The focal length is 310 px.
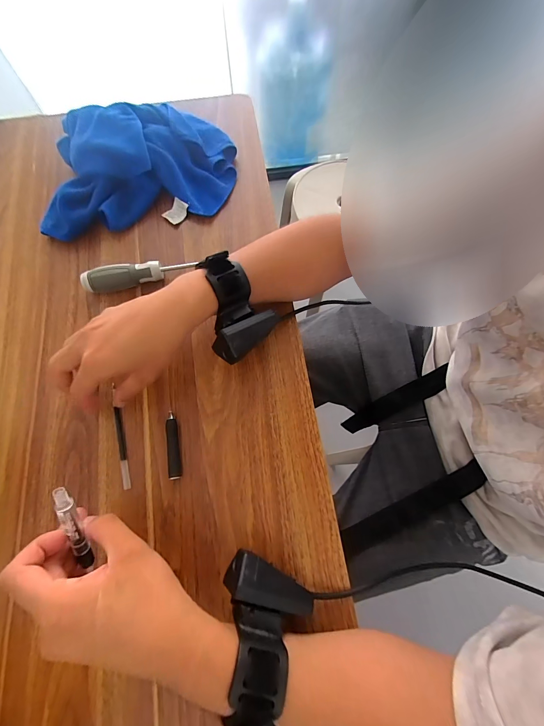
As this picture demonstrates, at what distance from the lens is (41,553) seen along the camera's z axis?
21.7cm

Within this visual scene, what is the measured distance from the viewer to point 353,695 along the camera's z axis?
0.209 m

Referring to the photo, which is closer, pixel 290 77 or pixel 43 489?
pixel 43 489

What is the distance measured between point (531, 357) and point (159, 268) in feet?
1.254

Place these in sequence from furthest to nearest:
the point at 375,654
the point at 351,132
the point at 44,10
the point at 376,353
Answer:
the point at 351,132
the point at 44,10
the point at 376,353
the point at 375,654

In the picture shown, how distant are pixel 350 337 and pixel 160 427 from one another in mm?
339

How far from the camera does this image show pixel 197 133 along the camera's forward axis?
40.8cm

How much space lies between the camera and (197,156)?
40.3cm

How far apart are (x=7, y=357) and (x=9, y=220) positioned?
199mm

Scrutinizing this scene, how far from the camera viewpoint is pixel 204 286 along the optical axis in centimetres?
27.6

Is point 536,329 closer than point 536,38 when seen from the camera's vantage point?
Yes

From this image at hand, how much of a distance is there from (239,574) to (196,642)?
50 millimetres

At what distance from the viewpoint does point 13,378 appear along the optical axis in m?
0.337

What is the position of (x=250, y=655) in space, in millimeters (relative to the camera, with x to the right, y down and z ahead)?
(-14, 192, 205)

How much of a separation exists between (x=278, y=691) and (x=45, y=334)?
1.281 ft

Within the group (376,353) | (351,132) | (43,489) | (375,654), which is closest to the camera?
(375,654)

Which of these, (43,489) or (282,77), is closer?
(43,489)

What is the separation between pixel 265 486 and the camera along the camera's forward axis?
0.304 metres

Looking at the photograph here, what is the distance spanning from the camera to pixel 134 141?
1.237 ft

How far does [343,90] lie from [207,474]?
1.373 metres

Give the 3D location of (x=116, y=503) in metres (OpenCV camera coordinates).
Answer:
(-0.149, 0.135, 0.298)

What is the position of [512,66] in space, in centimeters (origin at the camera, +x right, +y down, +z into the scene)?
(87.5, -107.9, 113.2)

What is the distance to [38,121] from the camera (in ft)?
1.539
